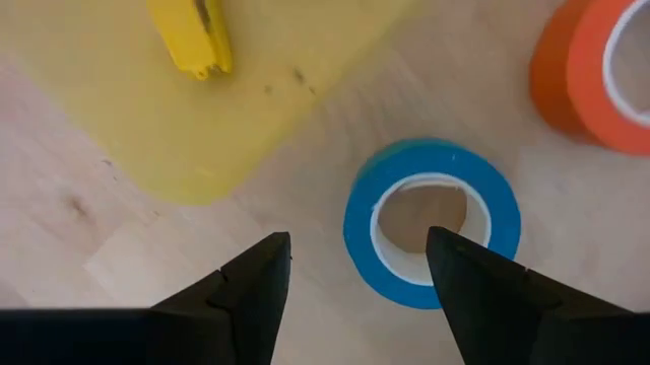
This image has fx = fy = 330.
measured fingertip distance to the yellow stapler remover located at (193, 37) (centimetres): 9.2
the orange roll located at (595, 70) depth along approach from fingertips (centimetres): 0.6
tool-frame planar gripper move to the orange roll located at (595, 70) (centimetres): right by 6.9, up by 5.4
